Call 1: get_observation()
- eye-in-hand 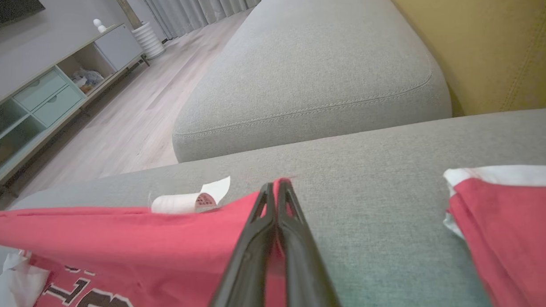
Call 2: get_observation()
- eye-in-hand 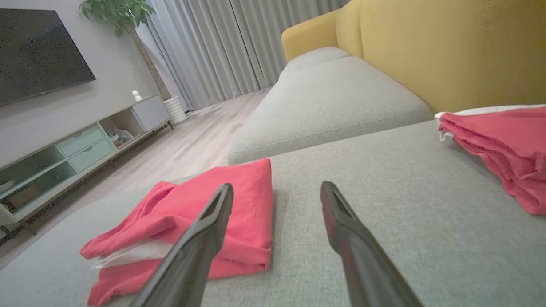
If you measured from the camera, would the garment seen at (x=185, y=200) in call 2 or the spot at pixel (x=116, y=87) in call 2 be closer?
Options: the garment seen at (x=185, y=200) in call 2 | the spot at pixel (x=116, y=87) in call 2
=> the garment seen at (x=185, y=200) in call 2
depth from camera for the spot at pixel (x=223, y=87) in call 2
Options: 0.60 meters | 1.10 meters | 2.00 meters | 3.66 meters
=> 3.66 meters
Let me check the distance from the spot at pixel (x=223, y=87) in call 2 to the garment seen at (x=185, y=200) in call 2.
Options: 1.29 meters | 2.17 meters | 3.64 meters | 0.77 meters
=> 3.64 meters
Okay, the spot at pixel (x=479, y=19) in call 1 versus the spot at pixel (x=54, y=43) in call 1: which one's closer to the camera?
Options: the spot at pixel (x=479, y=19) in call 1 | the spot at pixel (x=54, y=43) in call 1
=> the spot at pixel (x=479, y=19) in call 1
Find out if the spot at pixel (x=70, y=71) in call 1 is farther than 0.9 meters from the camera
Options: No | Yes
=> Yes
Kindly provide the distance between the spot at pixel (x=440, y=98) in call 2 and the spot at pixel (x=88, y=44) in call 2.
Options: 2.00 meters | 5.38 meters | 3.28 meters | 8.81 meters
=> 3.28 meters
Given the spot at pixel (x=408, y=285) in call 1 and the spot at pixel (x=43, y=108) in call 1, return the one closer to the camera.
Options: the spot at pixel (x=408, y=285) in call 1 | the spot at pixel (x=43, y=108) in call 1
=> the spot at pixel (x=408, y=285) in call 1
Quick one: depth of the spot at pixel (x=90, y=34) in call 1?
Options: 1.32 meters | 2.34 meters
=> 2.34 meters
